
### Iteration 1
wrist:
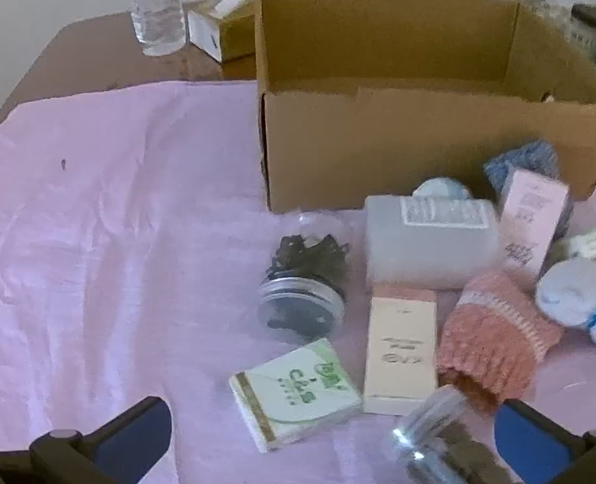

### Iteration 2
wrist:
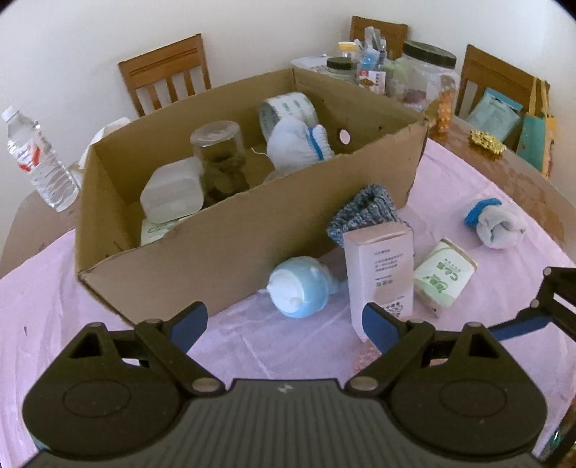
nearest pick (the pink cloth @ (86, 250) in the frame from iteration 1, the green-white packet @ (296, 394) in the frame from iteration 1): the green-white packet
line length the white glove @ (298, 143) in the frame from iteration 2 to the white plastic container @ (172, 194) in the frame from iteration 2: 127 millimeters
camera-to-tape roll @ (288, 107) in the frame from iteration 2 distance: 264 millimeters
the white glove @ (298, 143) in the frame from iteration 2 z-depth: 245 millimeters
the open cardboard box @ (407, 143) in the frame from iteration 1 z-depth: 318 millimeters
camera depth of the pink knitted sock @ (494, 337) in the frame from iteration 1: 252 millimeters
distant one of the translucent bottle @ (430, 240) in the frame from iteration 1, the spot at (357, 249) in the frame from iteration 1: the spot at (357, 249) in the frame from iteration 1
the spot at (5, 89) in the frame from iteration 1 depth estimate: 1363 millimeters
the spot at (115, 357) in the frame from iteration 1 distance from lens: 284 millimeters
